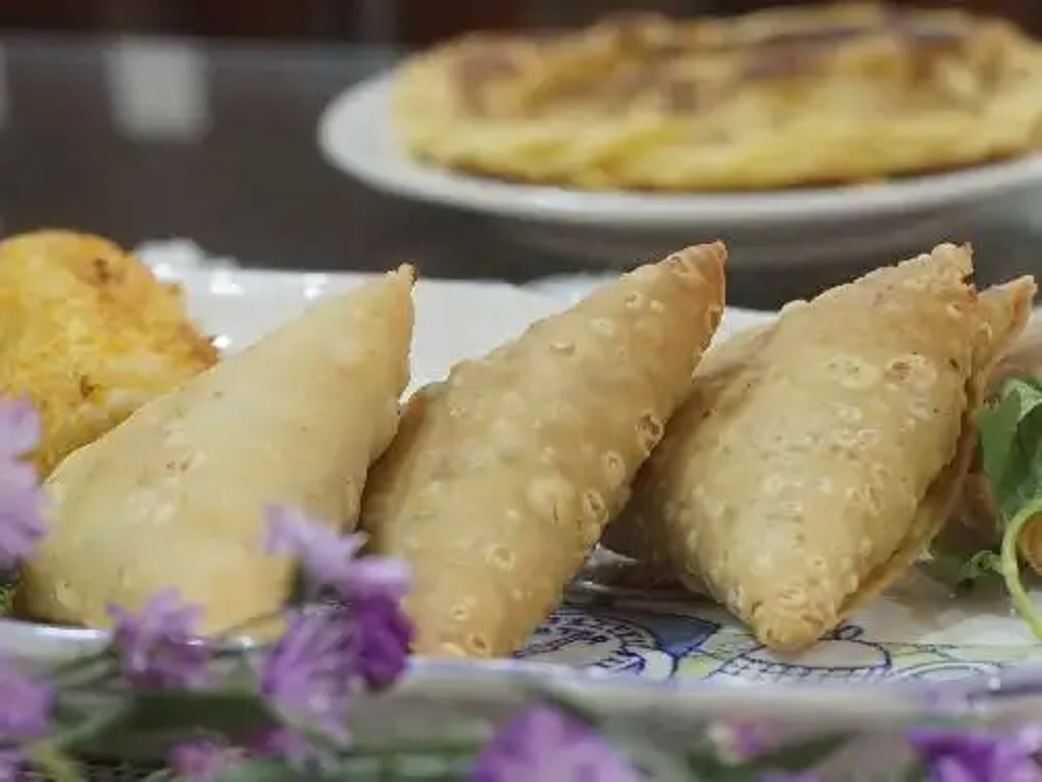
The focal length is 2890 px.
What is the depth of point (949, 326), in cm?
83.1
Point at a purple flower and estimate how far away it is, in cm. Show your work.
Location: (313, 674)
Edges: (305, 758), (317, 607)
Apparent size = √((317 − 305)² + (758 − 607)²) = 151 px
True size ≈ 3.0 cm
Depth = focal length × true size / apparent size = 2890 × 3.0 / 151 = 57.4 cm
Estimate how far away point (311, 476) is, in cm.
75.4
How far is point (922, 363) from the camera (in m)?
0.821
